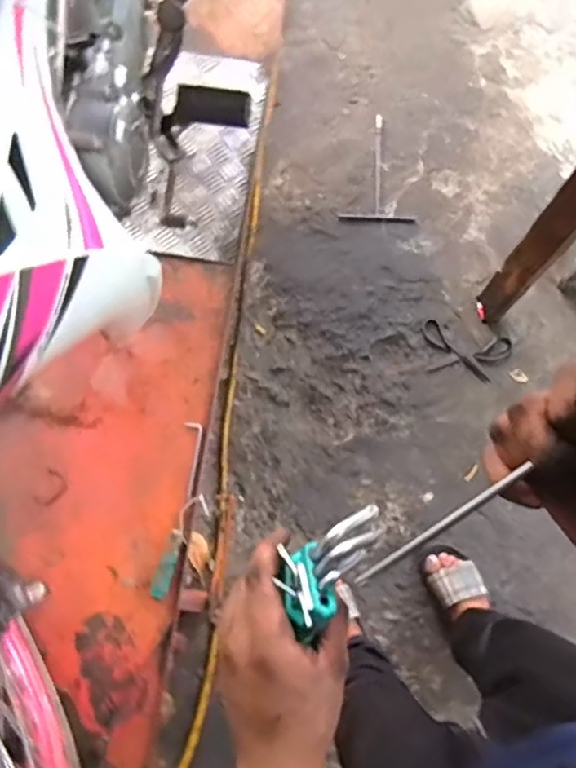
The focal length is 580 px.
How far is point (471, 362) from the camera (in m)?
1.395
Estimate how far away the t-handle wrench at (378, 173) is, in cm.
149.2
